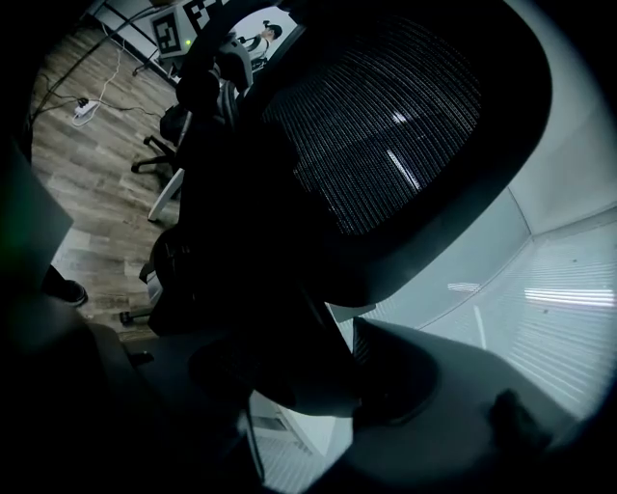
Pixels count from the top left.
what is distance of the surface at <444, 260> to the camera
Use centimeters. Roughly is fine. The camera is 68 centimeters from the surface at <444, 260>.
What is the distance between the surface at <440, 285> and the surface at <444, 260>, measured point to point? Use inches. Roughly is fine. 6 inches or so.
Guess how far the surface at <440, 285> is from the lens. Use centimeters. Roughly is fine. Around 66 centimeters.
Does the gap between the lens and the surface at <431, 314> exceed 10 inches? yes
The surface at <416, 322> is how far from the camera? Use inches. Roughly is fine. 26 inches, roughly.
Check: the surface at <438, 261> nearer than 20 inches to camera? no
